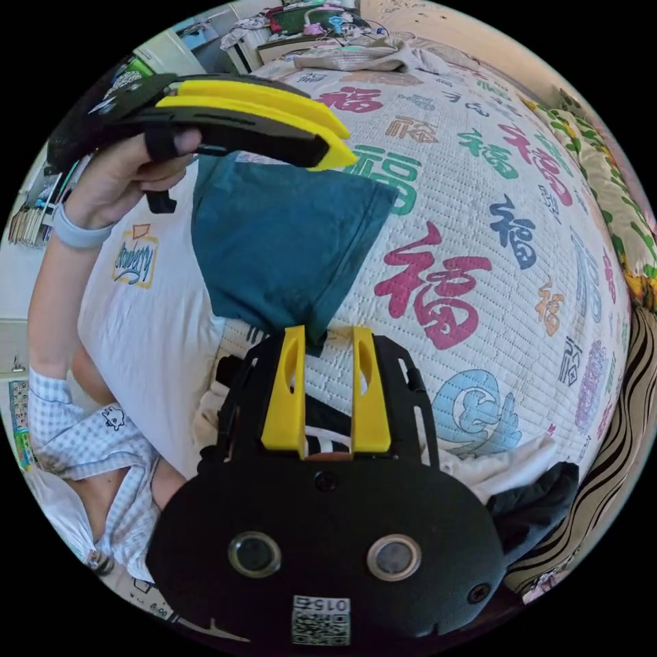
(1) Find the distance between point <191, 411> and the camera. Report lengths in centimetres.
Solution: 21.3cm.
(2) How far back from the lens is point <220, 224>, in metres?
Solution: 0.200m.
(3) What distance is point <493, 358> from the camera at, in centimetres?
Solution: 16.1cm.
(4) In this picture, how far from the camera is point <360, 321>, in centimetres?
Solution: 18.0cm.
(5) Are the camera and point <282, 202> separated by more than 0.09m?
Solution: Yes.
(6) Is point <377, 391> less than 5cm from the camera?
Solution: No.
